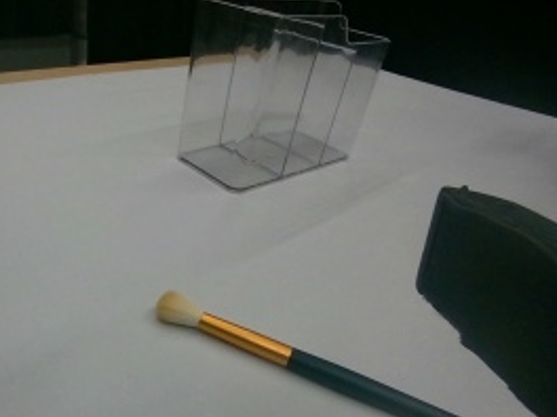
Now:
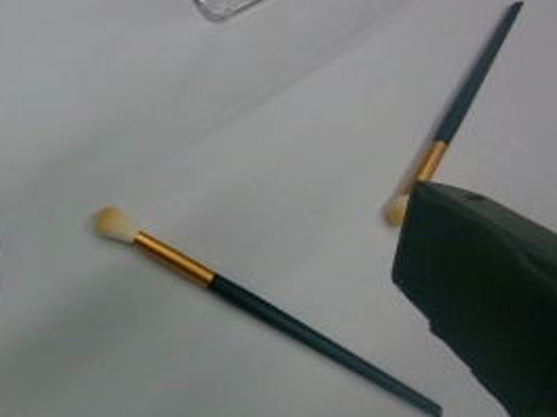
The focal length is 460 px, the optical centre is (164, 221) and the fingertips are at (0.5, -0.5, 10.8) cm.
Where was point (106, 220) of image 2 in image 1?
[167, 303]
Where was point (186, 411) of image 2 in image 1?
out of view
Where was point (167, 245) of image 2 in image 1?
[236, 324]
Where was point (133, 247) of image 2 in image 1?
[199, 330]
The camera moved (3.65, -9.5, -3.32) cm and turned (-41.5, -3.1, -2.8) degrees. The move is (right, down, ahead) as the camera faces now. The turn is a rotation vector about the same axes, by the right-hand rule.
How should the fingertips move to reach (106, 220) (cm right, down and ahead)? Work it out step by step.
Match in image 1: (167, 303)
Lens distortion: small
Corrected for the turn = (167, 303) rotated by (41.5, 3.1, 2.8) degrees = (200, -59)
Disparity in y = -59 − 220 = -279 px
Pixels from centre = -59 − 221 = -280 px
Depth = (focal length × move down − pixels from centre × move ahead) / disparity = (460 × (-9.5) − (-280) × (-3.32)) / (-279) = (-4370 − 929.6) / (-279) = -5299.6 / (-279) = 19.0 cm
Right of the camera = (x − centre x) × depth / focal length = (106 − 164) × 19.0 / 460 = -2.4 cm
Down from the camera = (y − centre y) × depth / focal length = (220 − 221) × 19.0 / 460 = 0.0 cm
From the fingertips = (right, down, depth) − fingertips = (-2.4, 0.0, 19.0) − (0.5, -0.5, 10.8) = (-2.9, 0.5, 8.2) cm
Between the fingers? no
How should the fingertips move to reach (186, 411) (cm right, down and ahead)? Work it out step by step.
Match in image 1: out of view, so can't triangulate
Depth by eye ≈ 17.9 cm
Right of the camera = (x − centre x) × depth / focal length = (186 − 164) × 17.9 / 460 = 0.9 cm
Down from the camera = (y − centre y) × depth / focal length = (411 − 221) × 17.9 / 460 = 7.4 cm
From the fingertips = (right, down, depth) − fingertips = (0.9, 7.4, 17.9) − (0.5, -0.5, 10.8) = (0.4, 7.9, 7.1) cm
Between the fingers? no
